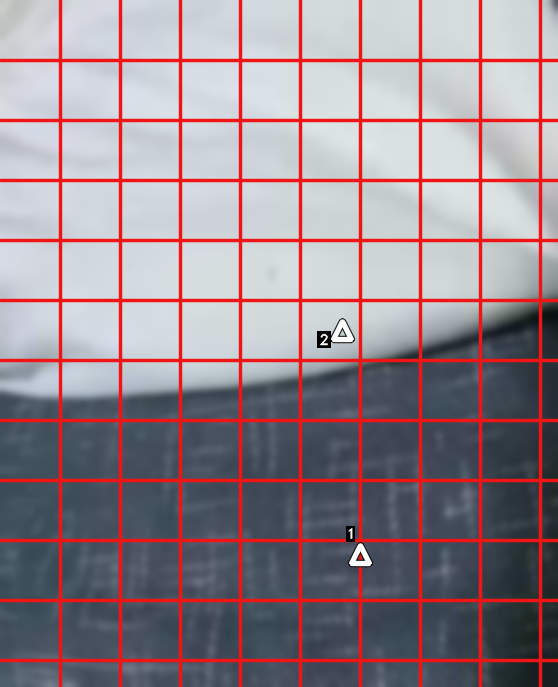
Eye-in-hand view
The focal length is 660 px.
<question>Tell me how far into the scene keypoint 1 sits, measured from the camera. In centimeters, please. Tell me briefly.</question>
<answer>The depth at keypoint 1 is 10.8 cm.</answer>
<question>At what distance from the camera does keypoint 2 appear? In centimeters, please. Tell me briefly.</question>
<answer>The z-distance from the camera to keypoint 2 is 12.9 cm.</answer>
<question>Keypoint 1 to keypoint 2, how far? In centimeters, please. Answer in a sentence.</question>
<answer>The actual distance between keypoint 1 and keypoint 2 is close to 4.3 cm.</answer>
